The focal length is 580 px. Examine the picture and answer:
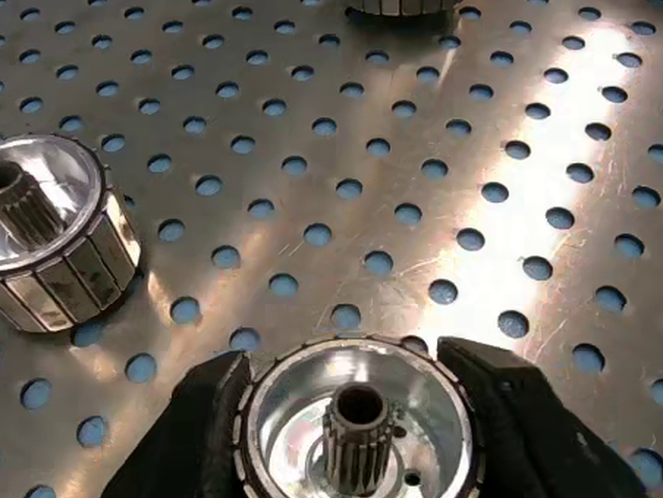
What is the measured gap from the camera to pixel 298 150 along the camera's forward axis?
0.498 ft

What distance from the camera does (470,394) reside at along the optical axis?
0.304 feet

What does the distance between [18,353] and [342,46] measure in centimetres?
12.2

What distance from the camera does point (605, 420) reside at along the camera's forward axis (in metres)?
0.11

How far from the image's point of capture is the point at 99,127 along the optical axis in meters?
0.16

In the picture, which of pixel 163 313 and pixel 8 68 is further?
pixel 8 68

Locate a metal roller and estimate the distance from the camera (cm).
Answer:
[357, 456], 7.7 cm

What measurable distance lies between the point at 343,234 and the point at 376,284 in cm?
1.5

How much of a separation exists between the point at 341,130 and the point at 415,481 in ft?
0.32

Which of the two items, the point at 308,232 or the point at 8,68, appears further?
the point at 8,68

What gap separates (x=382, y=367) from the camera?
9.5 cm

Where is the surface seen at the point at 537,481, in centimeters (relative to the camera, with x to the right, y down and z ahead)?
(2.4, 2.8, 6.9)

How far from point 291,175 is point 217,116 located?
1.20 inches

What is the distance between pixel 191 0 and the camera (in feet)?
0.63

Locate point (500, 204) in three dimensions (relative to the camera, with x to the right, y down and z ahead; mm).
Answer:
(41, -10, 143)

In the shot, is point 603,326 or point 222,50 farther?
point 222,50

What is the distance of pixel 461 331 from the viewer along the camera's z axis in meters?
0.12

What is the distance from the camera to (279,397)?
0.09m
